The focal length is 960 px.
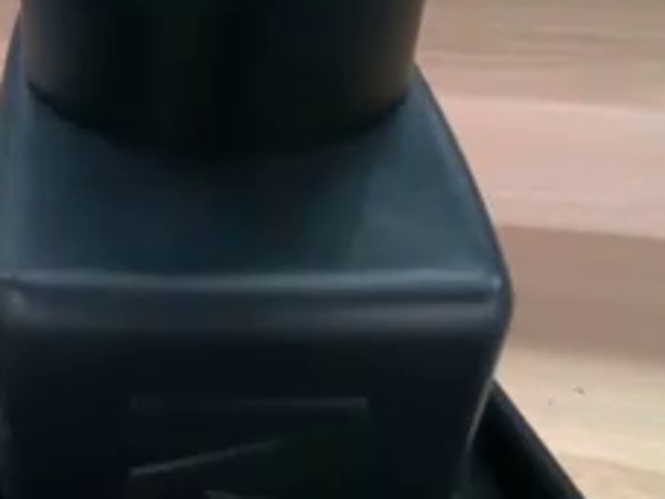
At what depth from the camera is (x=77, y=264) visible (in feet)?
0.198

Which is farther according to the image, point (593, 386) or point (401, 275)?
point (593, 386)

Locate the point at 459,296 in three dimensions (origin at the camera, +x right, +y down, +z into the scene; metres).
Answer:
(0.008, 0.003, 0.065)

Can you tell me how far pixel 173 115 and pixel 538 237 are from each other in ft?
1.620

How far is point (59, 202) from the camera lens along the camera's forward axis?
0.211 feet

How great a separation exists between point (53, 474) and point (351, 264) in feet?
0.086

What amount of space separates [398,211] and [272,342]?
0.014 m

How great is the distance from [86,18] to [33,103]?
1.1 centimetres

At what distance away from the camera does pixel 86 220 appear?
63 millimetres

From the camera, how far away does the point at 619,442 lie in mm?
397

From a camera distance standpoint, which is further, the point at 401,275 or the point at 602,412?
the point at 602,412

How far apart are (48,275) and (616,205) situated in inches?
20.33

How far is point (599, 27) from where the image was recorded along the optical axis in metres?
0.505

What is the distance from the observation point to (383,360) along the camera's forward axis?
6.5 centimetres

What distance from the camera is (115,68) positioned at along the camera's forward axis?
0.066 metres

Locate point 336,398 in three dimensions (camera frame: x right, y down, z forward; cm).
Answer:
(0.0, 1.0, 6.6)

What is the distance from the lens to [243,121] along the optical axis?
0.226 feet

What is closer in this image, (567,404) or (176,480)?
(176,480)

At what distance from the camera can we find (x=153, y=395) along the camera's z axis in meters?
0.063

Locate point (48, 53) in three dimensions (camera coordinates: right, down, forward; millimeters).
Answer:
(-21, -15, 69)
